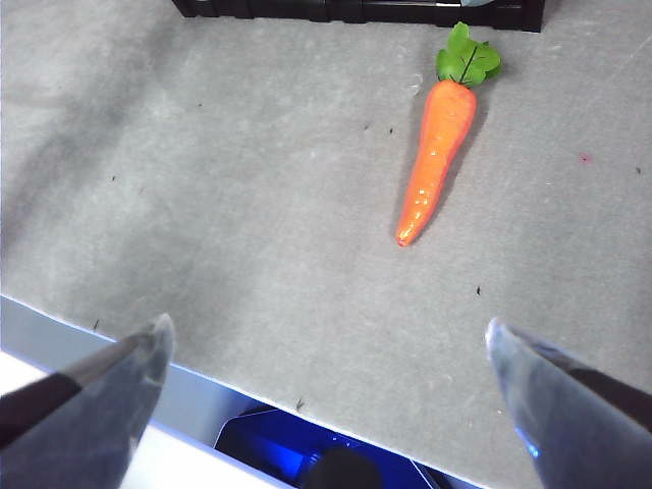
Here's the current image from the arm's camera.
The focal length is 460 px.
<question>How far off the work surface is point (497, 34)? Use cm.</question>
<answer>0.0</answer>
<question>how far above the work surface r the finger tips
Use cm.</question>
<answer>22.7</answer>
